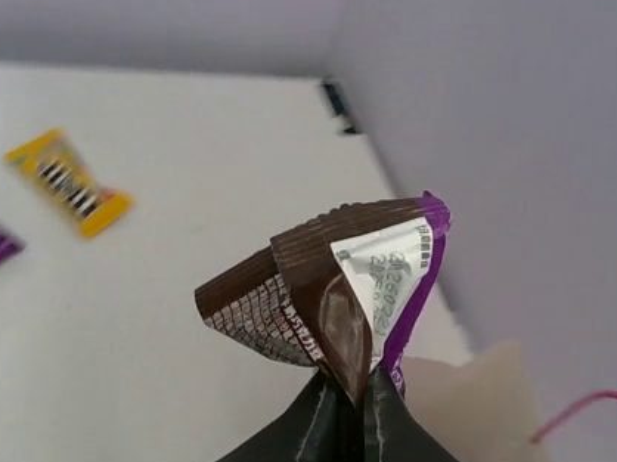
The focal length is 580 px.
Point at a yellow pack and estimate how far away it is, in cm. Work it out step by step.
Position in the image: (46, 160)
Endpoints: (30, 142), (113, 222)
Apparent size = √((113 − 30)² + (222 − 142)²) = 115 px
Actual size ≈ 13.1 cm
Depth = focal length × actual size ÷ apparent size = 580 × 13.1 ÷ 115 = 66.1 cm
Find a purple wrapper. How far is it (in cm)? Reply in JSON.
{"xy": [436, 211], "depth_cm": 15.0}
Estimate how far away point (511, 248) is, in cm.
66.3
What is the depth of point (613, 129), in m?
0.531
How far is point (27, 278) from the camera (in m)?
0.564
